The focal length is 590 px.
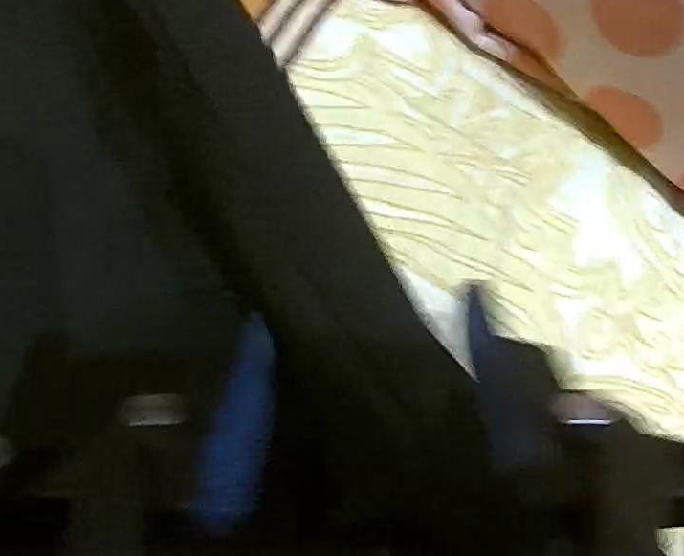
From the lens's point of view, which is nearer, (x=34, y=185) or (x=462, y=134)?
(x=34, y=185)

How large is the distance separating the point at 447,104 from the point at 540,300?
0.205ft

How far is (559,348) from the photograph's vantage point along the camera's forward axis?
0.512 feet

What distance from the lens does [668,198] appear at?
0.600ft

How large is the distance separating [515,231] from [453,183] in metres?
0.023

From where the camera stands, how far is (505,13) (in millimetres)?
157

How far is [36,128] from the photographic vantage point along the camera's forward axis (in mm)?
111

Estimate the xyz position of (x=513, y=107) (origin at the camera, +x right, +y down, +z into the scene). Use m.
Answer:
(0.053, -0.052, 0.170)

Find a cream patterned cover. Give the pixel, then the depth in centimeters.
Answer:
(565, 239), 16.5 centimeters

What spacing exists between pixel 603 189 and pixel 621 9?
0.061 m

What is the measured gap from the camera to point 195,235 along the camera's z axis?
0.118 m

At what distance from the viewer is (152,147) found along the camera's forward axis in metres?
0.119

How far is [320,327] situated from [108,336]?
0.137ft

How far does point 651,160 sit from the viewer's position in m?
0.172

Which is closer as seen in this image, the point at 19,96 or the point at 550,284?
the point at 19,96

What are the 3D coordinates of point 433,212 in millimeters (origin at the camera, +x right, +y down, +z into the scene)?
(24, -17, 153)

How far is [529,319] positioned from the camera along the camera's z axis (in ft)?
0.509

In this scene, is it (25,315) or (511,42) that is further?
(511,42)
